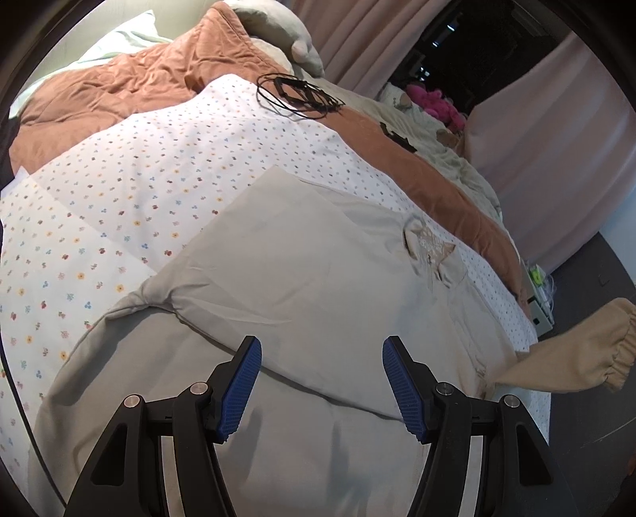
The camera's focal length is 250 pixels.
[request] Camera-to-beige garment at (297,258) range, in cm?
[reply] The beige garment at (297,258) appears at a camera distance of 27 cm.
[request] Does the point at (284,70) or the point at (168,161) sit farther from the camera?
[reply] Ranking the point at (284,70) and the point at (168,161) by depth, the farther comes out as the point at (284,70).
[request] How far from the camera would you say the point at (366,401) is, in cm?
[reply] The estimated depth of the point at (366,401) from the camera is 20 cm.
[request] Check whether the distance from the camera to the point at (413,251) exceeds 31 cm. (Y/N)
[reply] Y
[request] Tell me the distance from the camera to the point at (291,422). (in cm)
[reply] The picture puts the point at (291,422) at a depth of 17 cm.
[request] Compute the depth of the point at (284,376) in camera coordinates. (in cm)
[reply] By my estimate, the point at (284,376) is 19 cm from the camera.
